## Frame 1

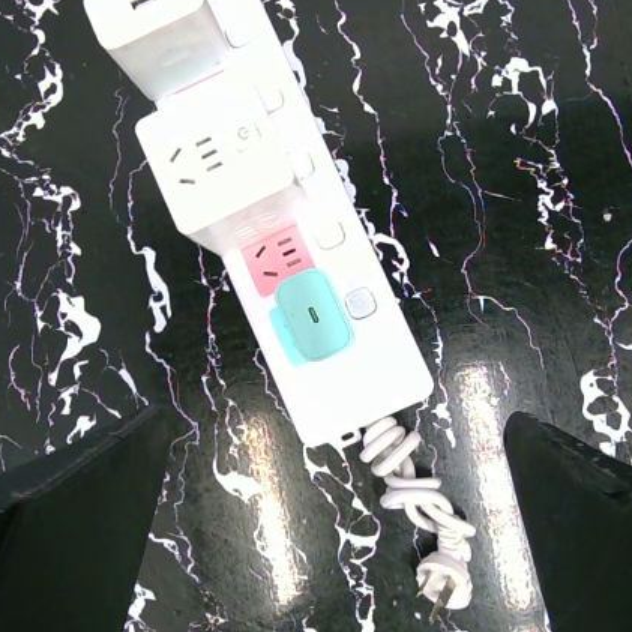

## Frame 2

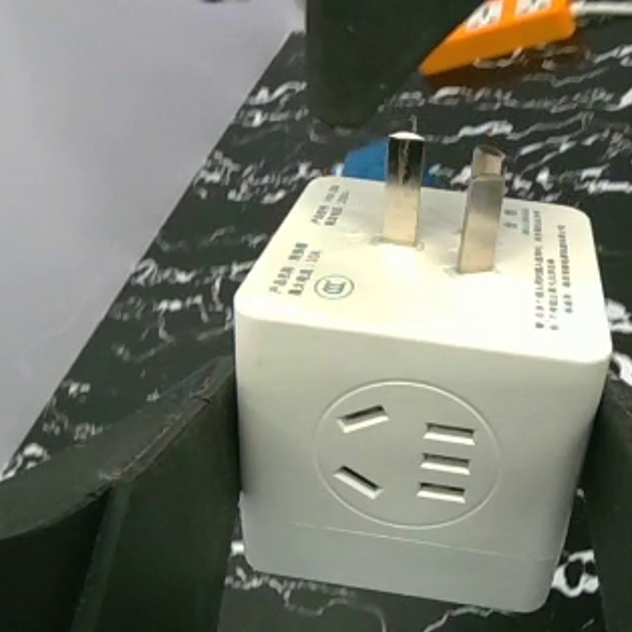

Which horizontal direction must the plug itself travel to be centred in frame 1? right
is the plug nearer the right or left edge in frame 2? right
